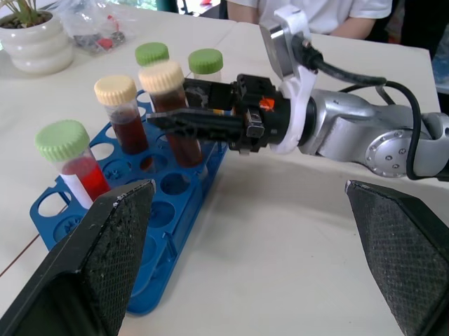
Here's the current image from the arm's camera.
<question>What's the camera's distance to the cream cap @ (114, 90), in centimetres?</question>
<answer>roughly 23.5 cm</answer>
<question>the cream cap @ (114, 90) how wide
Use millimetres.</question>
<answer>roughly 33 mm</answer>
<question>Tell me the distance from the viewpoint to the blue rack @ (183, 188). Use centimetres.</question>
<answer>roughly 26.6 cm</answer>
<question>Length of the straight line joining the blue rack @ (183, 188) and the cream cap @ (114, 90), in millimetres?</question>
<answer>roughly 105 mm</answer>
